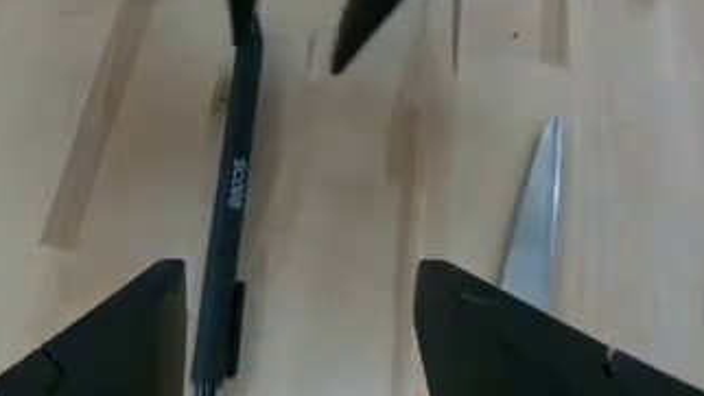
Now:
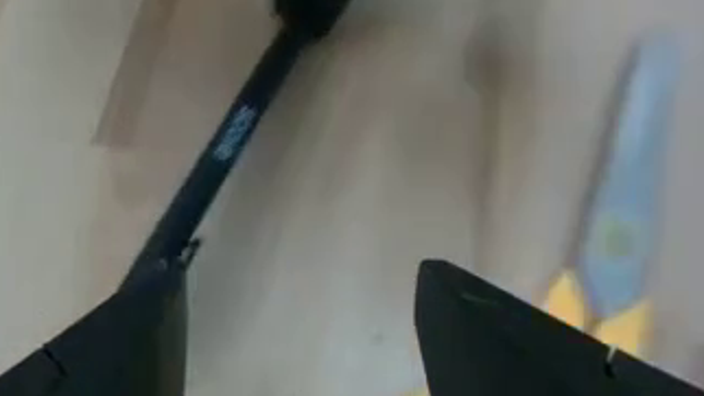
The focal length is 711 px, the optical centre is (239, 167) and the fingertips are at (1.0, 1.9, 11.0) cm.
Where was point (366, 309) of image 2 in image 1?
[300, 393]
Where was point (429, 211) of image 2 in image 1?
[357, 296]
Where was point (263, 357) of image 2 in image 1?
out of view
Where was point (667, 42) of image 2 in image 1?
[566, 126]
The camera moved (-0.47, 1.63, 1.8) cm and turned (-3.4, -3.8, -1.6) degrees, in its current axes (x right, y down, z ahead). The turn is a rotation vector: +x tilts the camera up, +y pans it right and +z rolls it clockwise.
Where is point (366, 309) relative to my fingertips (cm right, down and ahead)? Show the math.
In image 1: (300, 393)
Lens distortion: small
Corrected for the turn = (300, 393) rotated by (3.4, 3.8, 1.6) degrees = (341, 351)
Shift in y = 351 - 309 = 42 px
Pixels from centre = 351 - 167 = 184 px
Depth = (focal length * move down - pixels from centre * move ahead) / shift = (711 * 1.63 - 184 * 1.8) / 42 = (1158.93 - 331.2) / 42 = 827.73 / 42 = 19.7 cm
Right of the camera = (x - centre x) * depth / focal length = (366 - 239) * 19.7 / 711 = 3.5 cm
Down from the camera = (y - centre y) * depth / focal length = (309 - 167) * 19.7 / 711 = 3.9 cm
From the fingertips = (right, down, depth) - fingertips = (3.5, 3.9, 19.7) - (1.0, 1.9, 11.0) = (2.5, 2.0, 8.7) cm
Would closing now pinch that exact spot? no
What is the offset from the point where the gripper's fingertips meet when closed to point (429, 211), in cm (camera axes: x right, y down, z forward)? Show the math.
In image 1: (357, 296)
Lens distortion: small
Corrected for the turn = (357, 296) rotated by (3.4, 3.8, 1.6) degrees = (402, 258)
Shift in y = 258 - 211 = 47 px
Pixels from centre = 258 - 167 = 91 px
Depth = (focal length * move down - pixels from centre * move ahead) / shift = (711 * 1.63 - 91 * 1.8) / 47 = (1158.93 - 163.8) / 47 = 995.13 / 47 = 21.2 cm
Right of the camera = (x - centre x) * depth / focal length = (429 - 239) * 21.2 / 711 = 5.7 cm
Down from the camera = (y - centre y) * depth / focal length = (211 - 167) * 21.2 / 711 = 1.3 cm
From the fingertips = (right, down, depth) - fingertips = (5.7, 1.3, 21.2) - (1.0, 1.9, 11.0) = (4.7, -0.6, 10.2) cm
Would closing now pinch that exact spot? no
